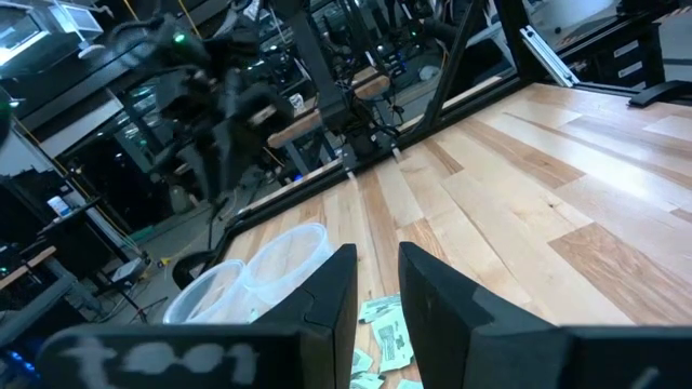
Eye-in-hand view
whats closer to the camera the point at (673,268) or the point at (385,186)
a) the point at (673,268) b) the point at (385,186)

a

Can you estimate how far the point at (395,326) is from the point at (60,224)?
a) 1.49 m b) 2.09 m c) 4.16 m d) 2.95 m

c

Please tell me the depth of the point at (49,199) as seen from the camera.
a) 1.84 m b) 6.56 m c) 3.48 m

c

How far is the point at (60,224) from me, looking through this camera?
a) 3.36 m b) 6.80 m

a

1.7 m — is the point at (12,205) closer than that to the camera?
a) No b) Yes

a

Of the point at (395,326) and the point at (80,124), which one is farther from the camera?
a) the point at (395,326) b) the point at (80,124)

b

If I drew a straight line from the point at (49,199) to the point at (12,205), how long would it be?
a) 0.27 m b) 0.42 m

a

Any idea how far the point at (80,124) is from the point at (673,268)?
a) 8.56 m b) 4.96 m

b

